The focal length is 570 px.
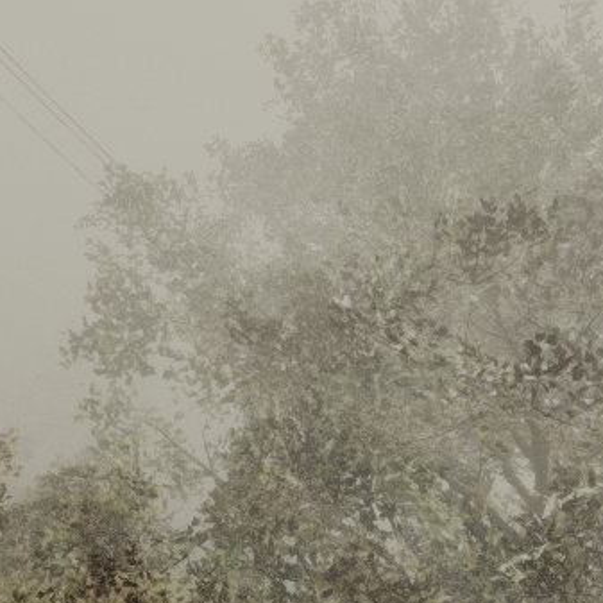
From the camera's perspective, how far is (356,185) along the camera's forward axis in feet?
40.6

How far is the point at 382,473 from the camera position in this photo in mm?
7146

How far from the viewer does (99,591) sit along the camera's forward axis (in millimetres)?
6615

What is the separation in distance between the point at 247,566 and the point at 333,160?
316 inches

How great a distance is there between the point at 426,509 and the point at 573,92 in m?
6.16

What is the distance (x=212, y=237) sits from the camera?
1476 centimetres

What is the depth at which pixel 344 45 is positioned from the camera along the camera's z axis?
44.1 feet

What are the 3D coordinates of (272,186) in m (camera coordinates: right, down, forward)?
(-0.92, -3.28, 16.95)

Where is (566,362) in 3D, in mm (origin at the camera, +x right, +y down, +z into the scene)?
(2295, 556, 5203)

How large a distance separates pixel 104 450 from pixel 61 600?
2388 millimetres

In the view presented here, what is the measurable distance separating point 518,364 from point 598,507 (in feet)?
6.25

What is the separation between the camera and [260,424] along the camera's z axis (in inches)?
318

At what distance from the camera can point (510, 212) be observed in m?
6.35

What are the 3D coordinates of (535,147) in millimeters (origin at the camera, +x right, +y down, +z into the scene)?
(3647, -2389, 9589)

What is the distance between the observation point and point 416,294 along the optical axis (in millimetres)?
6478

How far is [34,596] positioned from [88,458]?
1495 cm

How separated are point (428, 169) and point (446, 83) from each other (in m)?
4.40

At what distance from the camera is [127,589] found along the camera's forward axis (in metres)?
5.86
